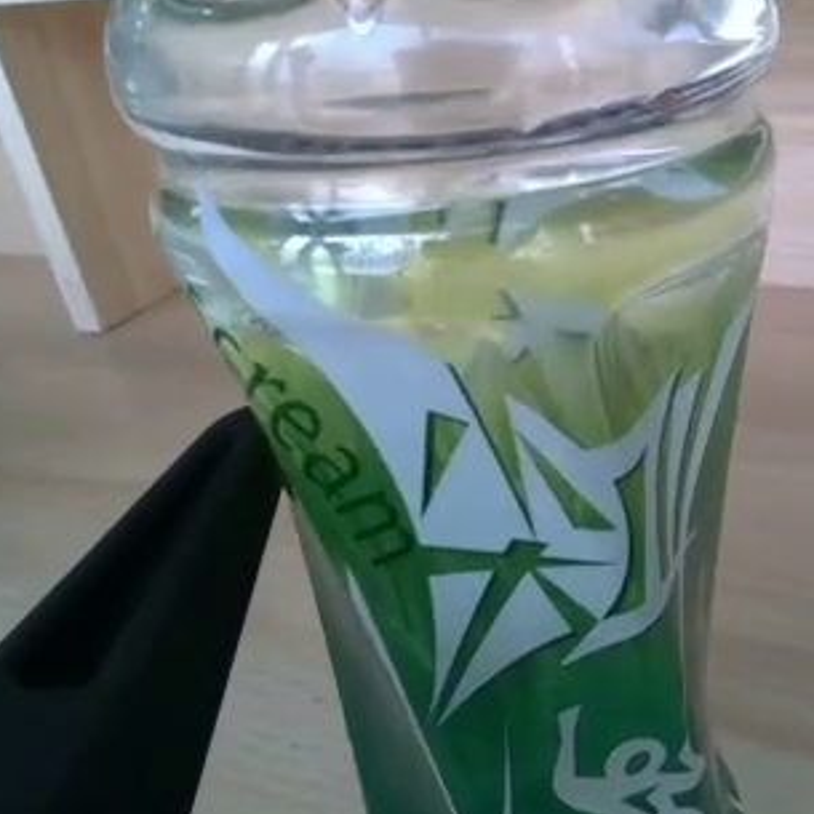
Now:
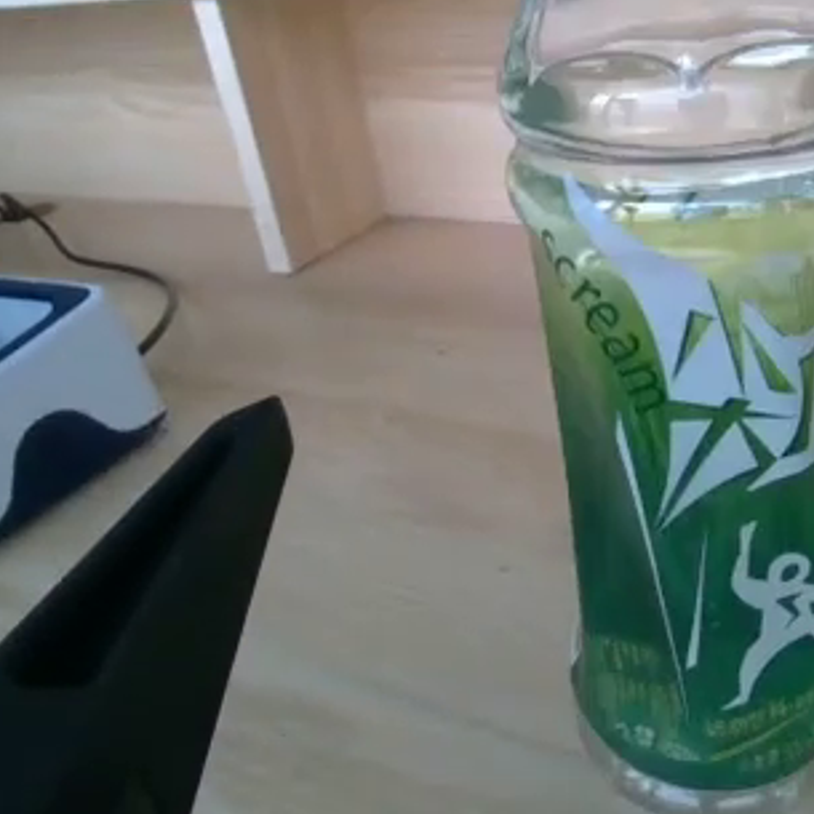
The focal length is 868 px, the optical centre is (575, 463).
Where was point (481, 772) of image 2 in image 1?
out of view
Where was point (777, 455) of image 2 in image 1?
[599, 615]
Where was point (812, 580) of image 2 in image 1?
[671, 768]
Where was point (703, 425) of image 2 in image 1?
[479, 580]
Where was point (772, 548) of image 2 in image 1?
[608, 735]
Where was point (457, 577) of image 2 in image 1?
[253, 717]
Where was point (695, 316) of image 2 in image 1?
[438, 420]
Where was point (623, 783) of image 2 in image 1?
out of view
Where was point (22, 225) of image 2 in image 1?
out of view
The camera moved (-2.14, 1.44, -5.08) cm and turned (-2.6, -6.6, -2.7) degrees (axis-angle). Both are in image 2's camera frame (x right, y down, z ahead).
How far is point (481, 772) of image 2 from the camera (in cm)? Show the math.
Same point in image 1: out of view, so can't triangulate
Estimated depth ≈ 22.7 cm
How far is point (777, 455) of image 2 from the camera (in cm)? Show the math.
Same point in image 1: (599, 615)
Lens distortion: small
Corrected for the turn = (599, 615) rotated by (2.6, 6.6, 2.7) degrees = (693, 579)
Disparity in y = 579 − 455 = 124 px
Pixels from centre = 579 − 463 = 116 px
Depth = (focal length × move down − pixels from centre × move ahead) / disparity = (868 × 1.44 − 116 × (-5.08)) / 124 = (1249.92 − (-589.28)) / 124 = 1839.2 / 124 = 14.8 cm
